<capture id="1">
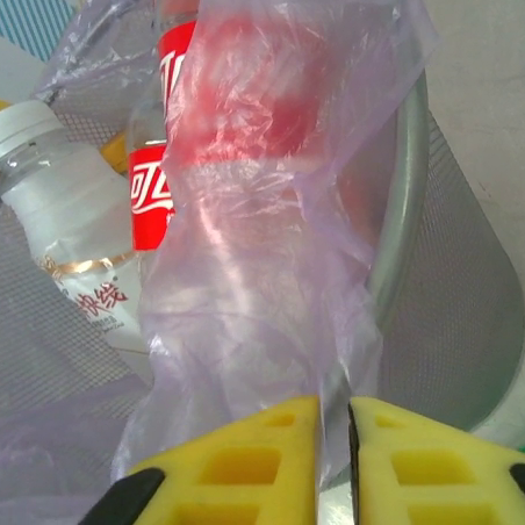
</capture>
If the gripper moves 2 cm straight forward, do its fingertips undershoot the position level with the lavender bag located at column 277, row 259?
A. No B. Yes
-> B
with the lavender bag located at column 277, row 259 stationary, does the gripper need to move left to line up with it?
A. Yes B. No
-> A
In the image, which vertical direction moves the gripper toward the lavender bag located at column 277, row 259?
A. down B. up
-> B
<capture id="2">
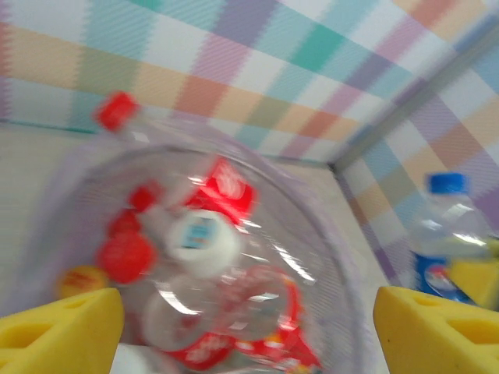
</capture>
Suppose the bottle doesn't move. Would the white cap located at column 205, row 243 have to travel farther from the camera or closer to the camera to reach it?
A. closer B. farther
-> B
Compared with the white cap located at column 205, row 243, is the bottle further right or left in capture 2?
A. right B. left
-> A
